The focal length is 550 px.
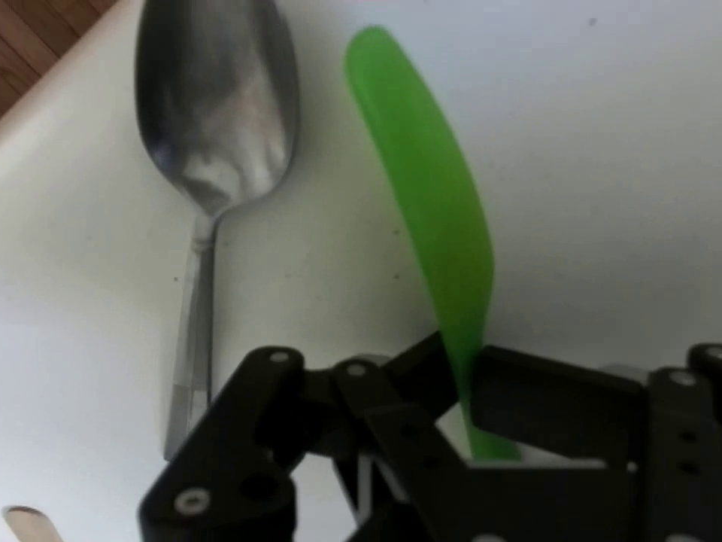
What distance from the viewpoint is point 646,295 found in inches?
6.00

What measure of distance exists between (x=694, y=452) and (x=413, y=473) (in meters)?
0.044

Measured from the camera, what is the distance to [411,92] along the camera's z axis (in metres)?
0.121

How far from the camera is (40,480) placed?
0.204m

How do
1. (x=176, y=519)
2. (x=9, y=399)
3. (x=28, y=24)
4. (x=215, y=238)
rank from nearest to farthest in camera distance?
(x=176, y=519) → (x=215, y=238) → (x=9, y=399) → (x=28, y=24)

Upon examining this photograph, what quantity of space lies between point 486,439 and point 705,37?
0.310 ft

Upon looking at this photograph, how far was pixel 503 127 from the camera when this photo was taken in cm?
12.7

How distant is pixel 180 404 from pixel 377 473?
0.098 meters

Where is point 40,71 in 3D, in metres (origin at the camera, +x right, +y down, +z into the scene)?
(-0.623, -0.387, 1.069)

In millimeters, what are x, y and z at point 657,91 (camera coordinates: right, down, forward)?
(65, -39, 122)

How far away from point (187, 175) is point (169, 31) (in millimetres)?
29

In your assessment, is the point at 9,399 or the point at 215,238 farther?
the point at 9,399

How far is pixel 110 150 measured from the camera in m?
0.131

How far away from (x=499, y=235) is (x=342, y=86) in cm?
5.5

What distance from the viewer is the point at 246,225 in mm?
142

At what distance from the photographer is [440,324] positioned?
14.2 centimetres

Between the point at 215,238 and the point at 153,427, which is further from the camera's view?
the point at 153,427

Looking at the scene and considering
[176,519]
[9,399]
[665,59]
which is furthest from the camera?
[9,399]

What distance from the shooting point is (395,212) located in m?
0.139

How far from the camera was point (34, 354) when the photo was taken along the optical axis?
16.8 cm

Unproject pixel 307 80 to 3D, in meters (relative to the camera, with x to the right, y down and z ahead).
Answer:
(-0.012, -0.042, 0.121)

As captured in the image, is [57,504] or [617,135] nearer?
[617,135]

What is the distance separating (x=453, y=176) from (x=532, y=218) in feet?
0.081
